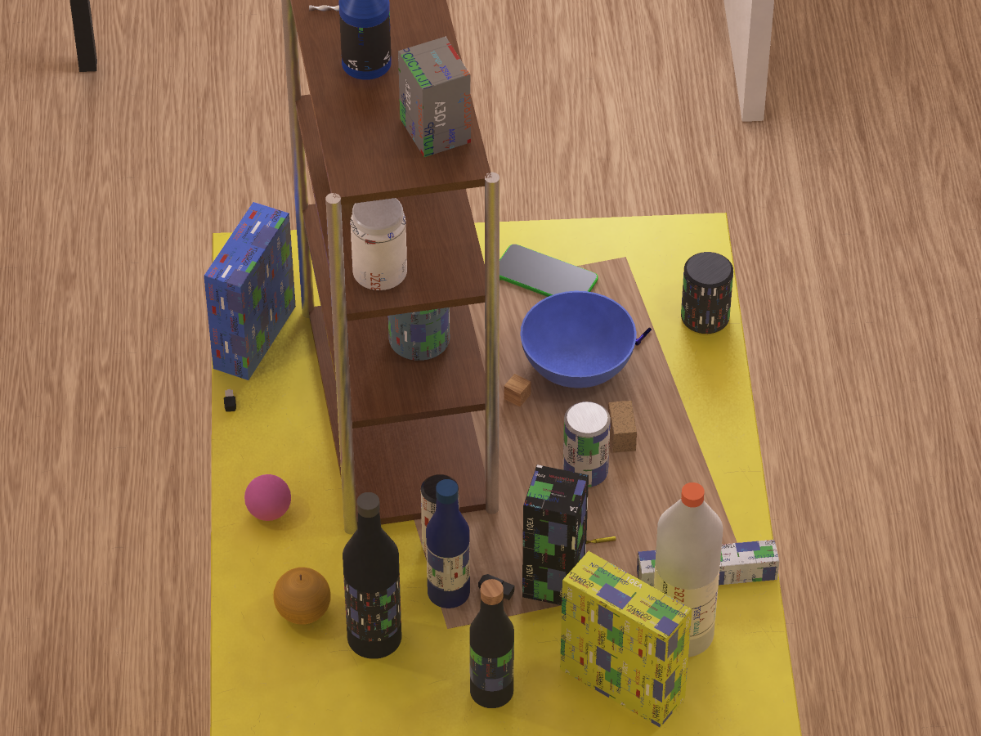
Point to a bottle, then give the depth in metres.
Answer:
[691,561], 4.253 metres

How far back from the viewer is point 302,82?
6.049 meters

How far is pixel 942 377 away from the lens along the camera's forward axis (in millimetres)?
5557

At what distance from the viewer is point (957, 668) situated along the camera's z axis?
514.5cm

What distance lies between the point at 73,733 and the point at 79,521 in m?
0.432

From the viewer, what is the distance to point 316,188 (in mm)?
4378

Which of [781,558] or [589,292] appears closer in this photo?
[589,292]

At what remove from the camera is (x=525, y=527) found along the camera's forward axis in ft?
14.313

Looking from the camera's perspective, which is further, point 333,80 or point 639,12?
point 639,12

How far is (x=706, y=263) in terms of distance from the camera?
475.9 cm

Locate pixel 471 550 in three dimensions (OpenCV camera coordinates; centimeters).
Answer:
(-2.7, 26.0, 453.9)

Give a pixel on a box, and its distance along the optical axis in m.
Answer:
(624, 639), 4.248 m

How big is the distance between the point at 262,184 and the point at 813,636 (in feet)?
4.597

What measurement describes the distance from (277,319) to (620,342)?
0.517 m

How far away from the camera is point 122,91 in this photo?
6.033m

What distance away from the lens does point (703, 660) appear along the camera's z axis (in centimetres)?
441.2

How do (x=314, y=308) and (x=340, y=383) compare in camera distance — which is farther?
(x=314, y=308)

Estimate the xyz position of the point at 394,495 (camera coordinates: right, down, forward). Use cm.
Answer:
(-13.8, 18.3, 458.8)

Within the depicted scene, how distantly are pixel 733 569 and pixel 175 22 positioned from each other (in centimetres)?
215.7
